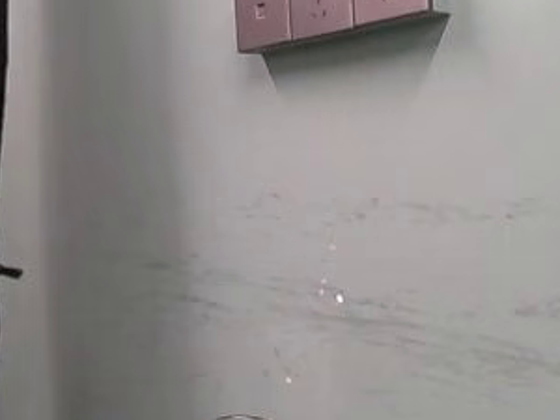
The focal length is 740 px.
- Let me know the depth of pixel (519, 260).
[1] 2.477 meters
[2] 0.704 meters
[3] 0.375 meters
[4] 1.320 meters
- [2] 0.704 meters
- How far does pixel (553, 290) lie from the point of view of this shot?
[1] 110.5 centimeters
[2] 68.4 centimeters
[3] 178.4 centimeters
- [2] 68.4 centimeters
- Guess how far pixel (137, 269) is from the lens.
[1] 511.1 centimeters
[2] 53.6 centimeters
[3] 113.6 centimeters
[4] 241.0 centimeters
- [3] 113.6 centimeters
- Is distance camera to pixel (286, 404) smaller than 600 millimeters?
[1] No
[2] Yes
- [1] No
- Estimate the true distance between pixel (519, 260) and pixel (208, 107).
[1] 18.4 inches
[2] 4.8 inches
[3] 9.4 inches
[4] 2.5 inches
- [1] 18.4 inches
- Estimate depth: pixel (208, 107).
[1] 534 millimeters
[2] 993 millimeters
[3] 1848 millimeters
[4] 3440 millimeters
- [2] 993 millimeters
